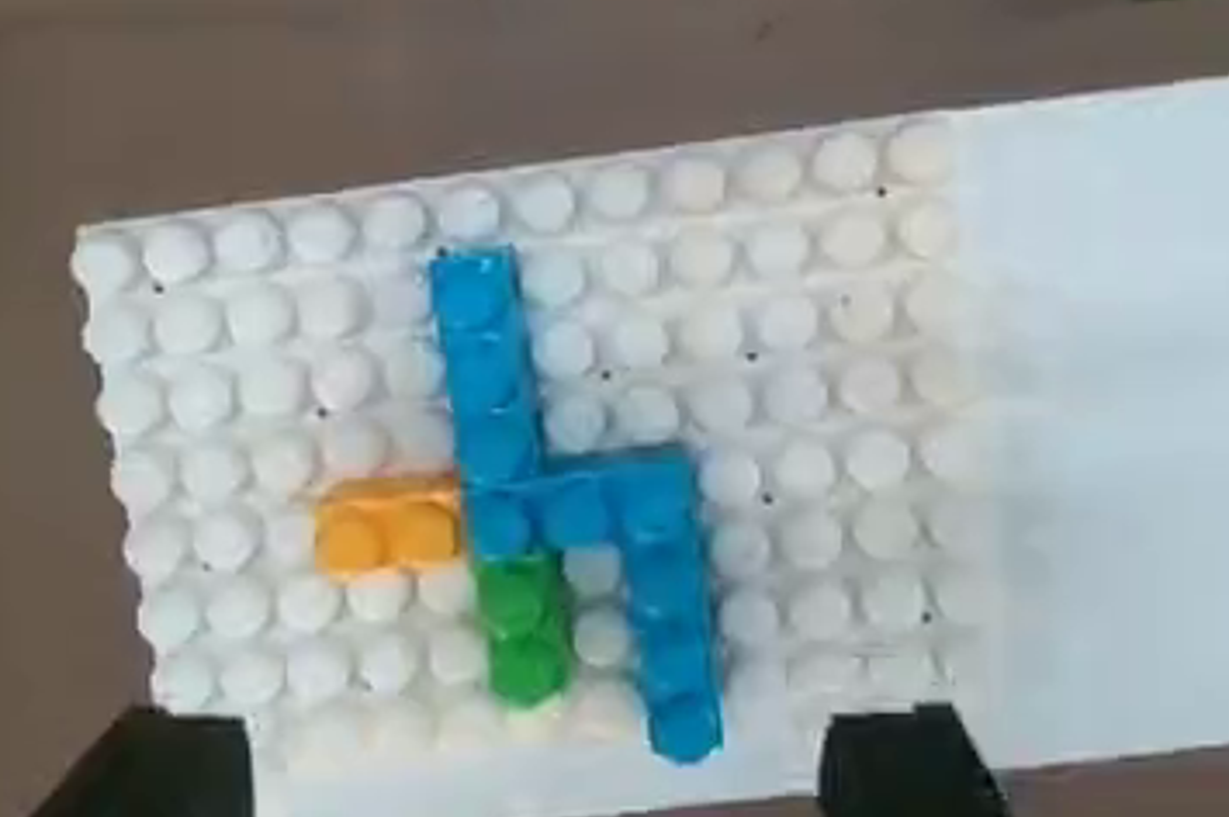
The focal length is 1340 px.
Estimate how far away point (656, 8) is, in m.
0.583
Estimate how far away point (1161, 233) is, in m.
0.575
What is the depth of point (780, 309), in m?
0.563
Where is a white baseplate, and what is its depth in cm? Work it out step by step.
Location: (853, 313)
Edge pixels: (723, 145), (799, 788)
Span in pixels = √((799 - 723)² + (788 - 145)²) = 647 px
Real span ≈ 29.2 cm
Distance from the camera = focal length × real span / span in pixels = 1340 × 29.2 / 647 = 60.5 cm
